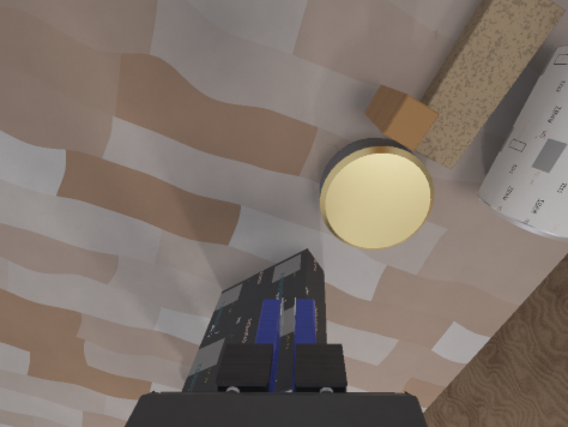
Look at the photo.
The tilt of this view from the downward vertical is 27 degrees.
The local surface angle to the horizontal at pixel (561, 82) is 77 degrees.
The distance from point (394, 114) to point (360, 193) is 0.074 m.
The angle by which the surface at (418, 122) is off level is 0 degrees.
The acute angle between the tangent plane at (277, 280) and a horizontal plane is 90 degrees.
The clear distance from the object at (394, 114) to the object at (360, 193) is 0.009 m.
